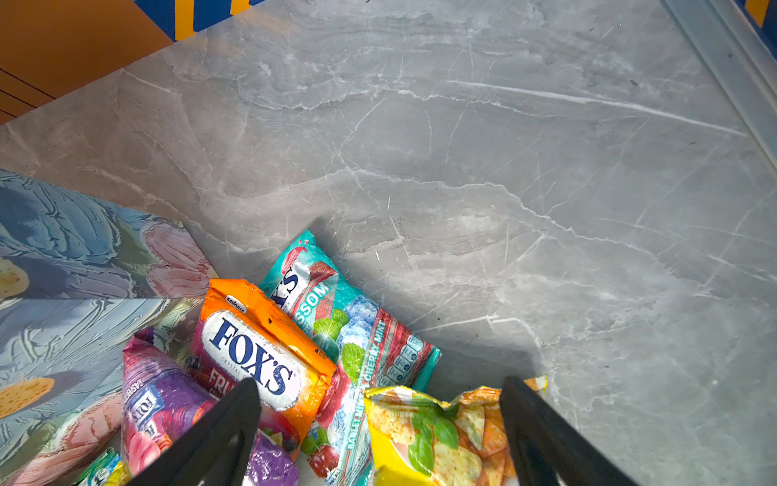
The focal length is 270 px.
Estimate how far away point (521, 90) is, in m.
0.250
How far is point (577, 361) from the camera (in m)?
0.200
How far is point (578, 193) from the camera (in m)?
0.223
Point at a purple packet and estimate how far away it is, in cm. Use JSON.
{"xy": [166, 400], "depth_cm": 18.4}
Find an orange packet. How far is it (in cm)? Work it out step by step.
Pixel: (249, 341)
Edges: (200, 314), (318, 406)
Size in pixels = sqrt((318 - 200)^2 + (406 - 314)^2) = 150 px
Real size: about 12.1 cm
Depth = focal length * real size / size in pixels = 270 * 12.1 / 150 = 21.8 cm
